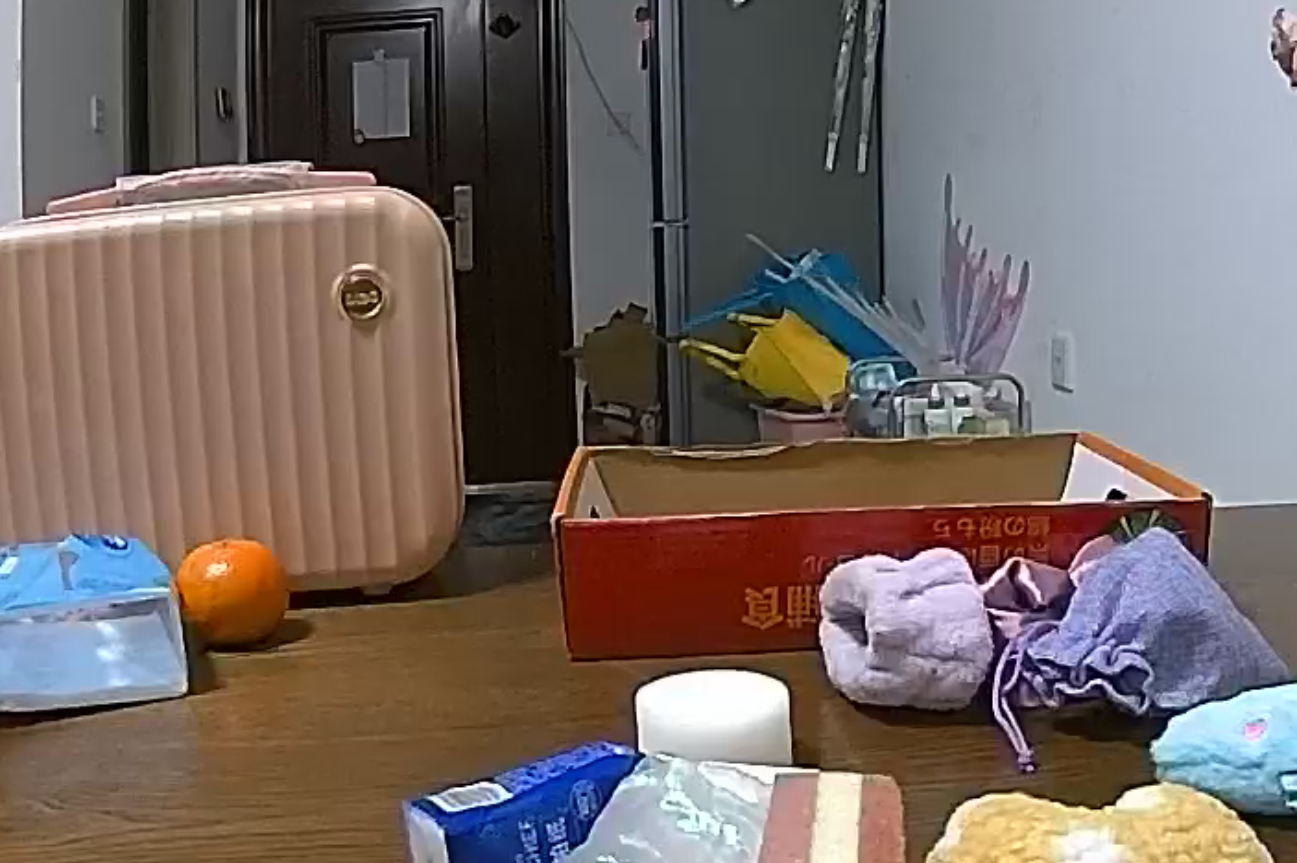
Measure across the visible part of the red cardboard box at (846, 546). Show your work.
Actual span ≈ 32.2 cm
Endpoints: (558, 555), (1207, 535)
Span in pixels = √((1207 - 558)² + (555 - 535)²) = 649 px
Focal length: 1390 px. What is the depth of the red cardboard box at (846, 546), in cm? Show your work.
Distance = focal length · actual span / span in pixels = 1390 · 32.2 / 649 = 69.0 cm
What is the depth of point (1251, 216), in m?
1.567
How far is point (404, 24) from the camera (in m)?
4.606
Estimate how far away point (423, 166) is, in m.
4.752
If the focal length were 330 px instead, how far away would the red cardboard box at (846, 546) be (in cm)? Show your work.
Distance = focal length · actual span / span in pixels = 330 · 32.2 / 649 = 16.4 cm
